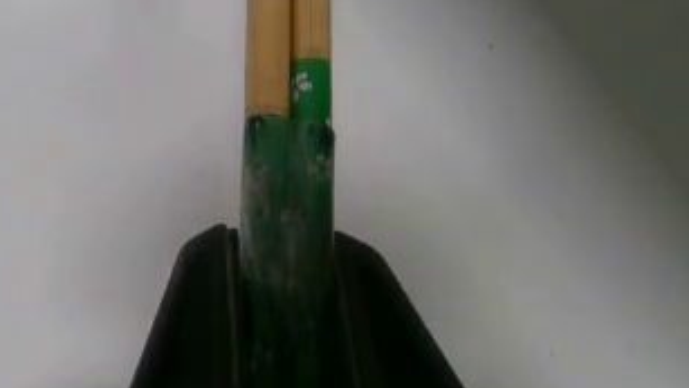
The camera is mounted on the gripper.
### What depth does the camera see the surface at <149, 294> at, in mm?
~157 mm

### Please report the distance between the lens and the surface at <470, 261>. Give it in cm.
~18.1 cm

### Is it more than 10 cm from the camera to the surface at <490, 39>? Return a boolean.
true

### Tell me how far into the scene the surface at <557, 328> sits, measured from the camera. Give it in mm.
~185 mm

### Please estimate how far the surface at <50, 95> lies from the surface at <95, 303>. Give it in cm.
~4.7 cm

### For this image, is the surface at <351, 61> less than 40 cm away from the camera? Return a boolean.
true

